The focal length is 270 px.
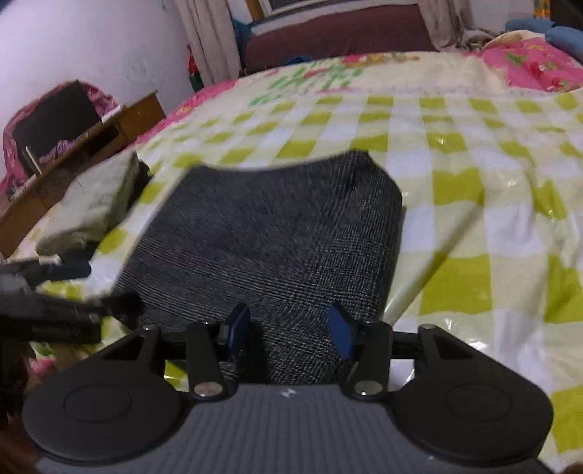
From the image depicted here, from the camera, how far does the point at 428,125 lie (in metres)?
0.342

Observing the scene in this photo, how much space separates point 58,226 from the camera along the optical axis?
1.125 ft

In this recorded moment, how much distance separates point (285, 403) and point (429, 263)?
0.558 feet

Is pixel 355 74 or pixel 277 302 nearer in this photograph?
pixel 277 302

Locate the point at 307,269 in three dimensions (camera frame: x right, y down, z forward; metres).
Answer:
(0.013, 0.016, 0.189)

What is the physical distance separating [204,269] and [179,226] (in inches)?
2.19

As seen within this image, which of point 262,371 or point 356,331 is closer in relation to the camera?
point 356,331

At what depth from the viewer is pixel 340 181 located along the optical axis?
231mm

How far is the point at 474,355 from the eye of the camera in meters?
0.062

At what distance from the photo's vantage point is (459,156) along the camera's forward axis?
0.841ft

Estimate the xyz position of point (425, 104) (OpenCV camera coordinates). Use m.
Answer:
(0.264, -0.274, 0.423)

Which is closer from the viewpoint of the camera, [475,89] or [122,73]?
[475,89]

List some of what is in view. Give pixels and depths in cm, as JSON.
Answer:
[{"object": "pants", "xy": [269, 233], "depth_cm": 21.9}]

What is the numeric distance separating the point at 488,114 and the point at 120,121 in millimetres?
1691

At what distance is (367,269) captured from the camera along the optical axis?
17.4 centimetres

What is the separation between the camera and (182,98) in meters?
2.150

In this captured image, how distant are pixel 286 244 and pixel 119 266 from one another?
230 mm

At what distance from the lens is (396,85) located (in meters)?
0.518
